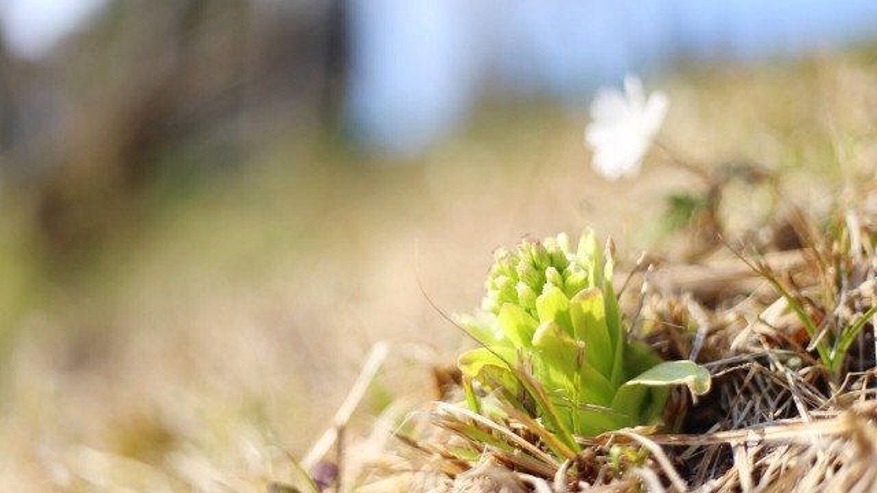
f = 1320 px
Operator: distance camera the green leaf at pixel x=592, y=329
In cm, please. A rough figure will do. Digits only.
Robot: 37
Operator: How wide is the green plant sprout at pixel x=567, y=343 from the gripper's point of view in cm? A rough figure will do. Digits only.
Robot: 6
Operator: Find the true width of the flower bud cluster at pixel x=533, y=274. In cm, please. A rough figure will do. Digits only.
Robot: 3
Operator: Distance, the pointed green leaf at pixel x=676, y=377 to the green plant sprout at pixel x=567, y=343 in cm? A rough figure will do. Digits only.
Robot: 3
